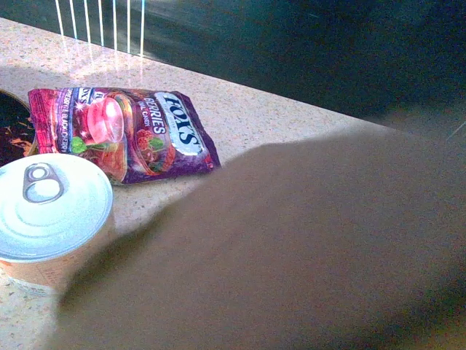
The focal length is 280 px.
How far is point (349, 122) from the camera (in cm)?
43.6
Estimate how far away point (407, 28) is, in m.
0.35
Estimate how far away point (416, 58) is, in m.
0.38
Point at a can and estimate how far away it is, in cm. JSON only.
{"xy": [57, 222], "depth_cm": 16.4}
